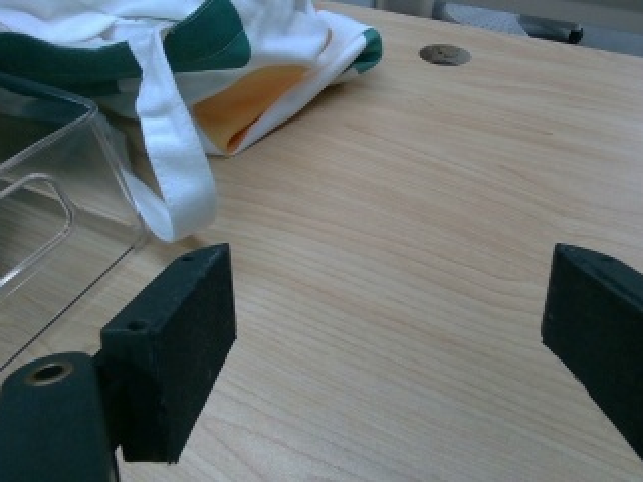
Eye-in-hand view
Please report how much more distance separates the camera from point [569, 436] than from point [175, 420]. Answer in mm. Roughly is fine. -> Roughly 93 mm
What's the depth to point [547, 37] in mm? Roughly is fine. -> Roughly 1775 mm
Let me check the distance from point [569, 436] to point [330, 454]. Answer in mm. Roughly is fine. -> Roughly 94 mm
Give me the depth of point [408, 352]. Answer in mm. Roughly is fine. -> Roughly 193 mm
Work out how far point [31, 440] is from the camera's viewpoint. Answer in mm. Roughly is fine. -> Roughly 51 mm
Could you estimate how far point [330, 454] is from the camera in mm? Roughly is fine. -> Roughly 165 mm
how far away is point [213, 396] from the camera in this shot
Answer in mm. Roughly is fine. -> Roughly 183 mm
